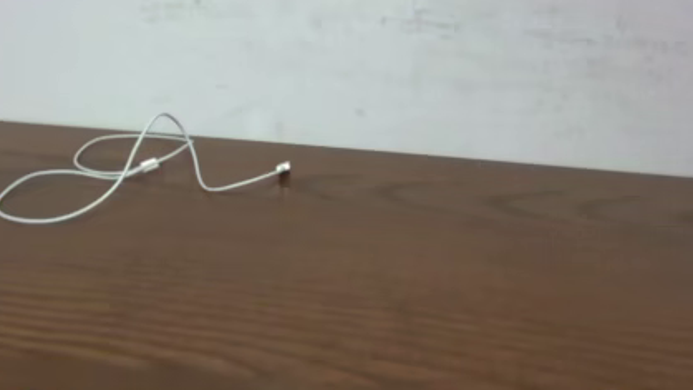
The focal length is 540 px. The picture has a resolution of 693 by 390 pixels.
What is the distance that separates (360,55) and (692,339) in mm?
386

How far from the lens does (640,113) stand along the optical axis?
59.7 cm

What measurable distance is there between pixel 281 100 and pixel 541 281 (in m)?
0.327

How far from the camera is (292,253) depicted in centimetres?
42.5

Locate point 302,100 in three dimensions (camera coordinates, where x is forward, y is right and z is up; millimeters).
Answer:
(592, -48, 101)

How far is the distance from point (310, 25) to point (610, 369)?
40.9 cm

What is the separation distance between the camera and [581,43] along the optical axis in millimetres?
564

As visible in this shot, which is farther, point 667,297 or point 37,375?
point 667,297

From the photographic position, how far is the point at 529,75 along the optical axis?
0.578 meters

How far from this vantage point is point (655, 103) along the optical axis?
1.942 ft

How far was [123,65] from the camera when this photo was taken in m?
0.574

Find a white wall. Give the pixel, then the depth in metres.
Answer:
[456, 19], 0.553 metres

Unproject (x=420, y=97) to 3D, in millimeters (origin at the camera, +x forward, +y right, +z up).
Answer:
(589, 78, 104)

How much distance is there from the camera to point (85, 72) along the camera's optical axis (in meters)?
0.576

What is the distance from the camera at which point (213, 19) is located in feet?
1.813

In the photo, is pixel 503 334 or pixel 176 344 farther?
pixel 503 334

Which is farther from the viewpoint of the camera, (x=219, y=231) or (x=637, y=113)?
(x=637, y=113)

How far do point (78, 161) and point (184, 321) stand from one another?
0.891 ft
